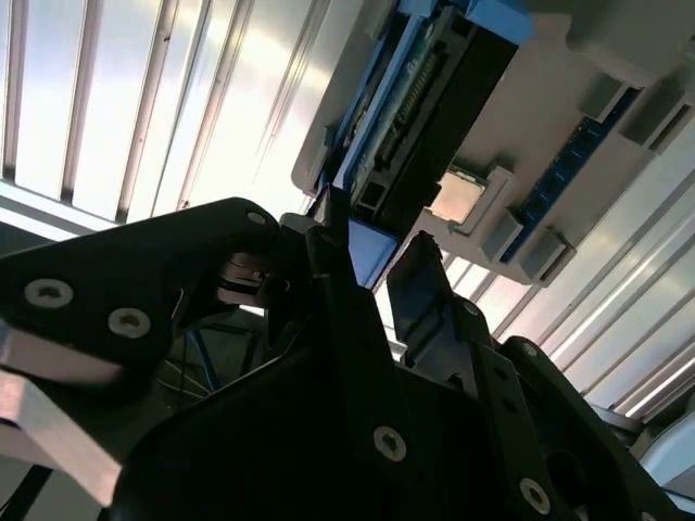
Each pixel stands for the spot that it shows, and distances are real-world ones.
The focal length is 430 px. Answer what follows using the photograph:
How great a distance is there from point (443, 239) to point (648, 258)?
16.9 centimetres

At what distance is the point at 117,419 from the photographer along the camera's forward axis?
65 mm

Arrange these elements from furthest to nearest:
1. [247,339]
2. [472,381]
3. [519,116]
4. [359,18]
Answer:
[247,339] > [519,116] > [359,18] > [472,381]

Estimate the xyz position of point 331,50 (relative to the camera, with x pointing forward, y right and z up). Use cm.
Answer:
(26.1, -0.9, 12.6)

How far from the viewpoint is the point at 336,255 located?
0.111 m

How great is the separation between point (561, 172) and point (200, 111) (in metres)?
0.239

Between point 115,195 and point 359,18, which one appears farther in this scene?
point 115,195

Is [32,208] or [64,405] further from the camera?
[32,208]

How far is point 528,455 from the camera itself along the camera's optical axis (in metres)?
0.078

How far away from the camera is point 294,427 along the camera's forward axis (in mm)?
70

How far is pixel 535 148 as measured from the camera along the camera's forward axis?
0.926 feet

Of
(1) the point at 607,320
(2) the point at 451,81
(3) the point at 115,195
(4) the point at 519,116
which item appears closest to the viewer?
(2) the point at 451,81

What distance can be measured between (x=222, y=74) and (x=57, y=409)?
0.250 m

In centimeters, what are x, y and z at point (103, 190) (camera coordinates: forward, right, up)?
(31.1, -17.6, 4.9)

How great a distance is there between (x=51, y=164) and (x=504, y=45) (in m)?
0.311

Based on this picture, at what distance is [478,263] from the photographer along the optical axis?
1.083ft

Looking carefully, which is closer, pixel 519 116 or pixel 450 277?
pixel 519 116

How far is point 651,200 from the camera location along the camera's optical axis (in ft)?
1.019

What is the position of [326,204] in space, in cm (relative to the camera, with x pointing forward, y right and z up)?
(14.2, -0.6, 1.7)

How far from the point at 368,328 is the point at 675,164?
31.7 centimetres

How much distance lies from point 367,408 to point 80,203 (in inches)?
12.70

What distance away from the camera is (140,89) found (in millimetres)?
274

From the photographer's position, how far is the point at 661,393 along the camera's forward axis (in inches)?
16.30
